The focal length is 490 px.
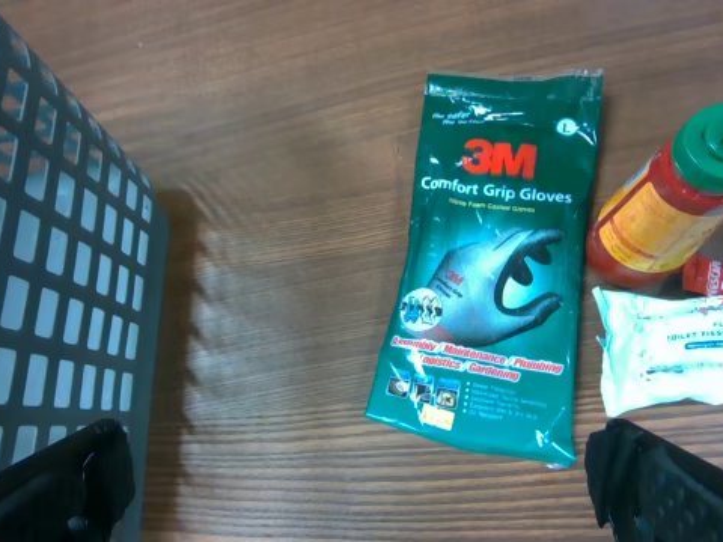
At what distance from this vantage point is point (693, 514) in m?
0.069

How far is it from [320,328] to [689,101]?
343mm

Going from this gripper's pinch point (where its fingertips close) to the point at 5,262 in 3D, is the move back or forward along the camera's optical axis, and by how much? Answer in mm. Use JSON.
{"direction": "forward", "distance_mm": 151}

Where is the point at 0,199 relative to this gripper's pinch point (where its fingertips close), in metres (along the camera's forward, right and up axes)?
(0.151, -0.182, 0.070)

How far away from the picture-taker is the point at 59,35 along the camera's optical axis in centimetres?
54.7

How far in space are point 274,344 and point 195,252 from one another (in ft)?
0.373

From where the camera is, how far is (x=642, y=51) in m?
0.402

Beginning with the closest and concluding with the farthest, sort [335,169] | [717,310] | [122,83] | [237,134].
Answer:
1. [717,310]
2. [335,169]
3. [237,134]
4. [122,83]

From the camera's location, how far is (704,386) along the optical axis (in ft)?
0.968

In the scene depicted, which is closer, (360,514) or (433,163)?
(360,514)

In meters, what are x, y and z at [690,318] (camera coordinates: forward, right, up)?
(0.299, 0.205, -0.029)

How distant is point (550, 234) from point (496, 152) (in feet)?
0.258

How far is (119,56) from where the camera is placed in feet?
1.700

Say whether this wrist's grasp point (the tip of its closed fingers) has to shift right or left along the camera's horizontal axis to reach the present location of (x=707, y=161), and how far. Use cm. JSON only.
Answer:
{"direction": "right", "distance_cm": 15.4}

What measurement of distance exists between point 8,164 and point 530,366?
32.8 cm

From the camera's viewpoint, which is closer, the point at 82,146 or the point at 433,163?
the point at 82,146

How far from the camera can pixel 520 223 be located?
0.360 metres

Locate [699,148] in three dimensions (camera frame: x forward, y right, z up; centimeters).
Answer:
(21.7, 15.3, 5.5)

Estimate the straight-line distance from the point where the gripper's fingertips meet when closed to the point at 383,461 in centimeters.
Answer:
27.0

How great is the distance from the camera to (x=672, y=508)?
0.241 ft

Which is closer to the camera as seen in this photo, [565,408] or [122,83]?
[565,408]

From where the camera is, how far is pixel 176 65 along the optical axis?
0.499 metres

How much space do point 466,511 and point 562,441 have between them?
0.260ft

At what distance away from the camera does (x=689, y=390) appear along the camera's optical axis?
298mm

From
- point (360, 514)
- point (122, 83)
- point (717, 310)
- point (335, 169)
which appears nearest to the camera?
point (717, 310)

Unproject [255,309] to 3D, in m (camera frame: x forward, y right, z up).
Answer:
(0.399, -0.086, -0.031)

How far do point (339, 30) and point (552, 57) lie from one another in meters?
0.199
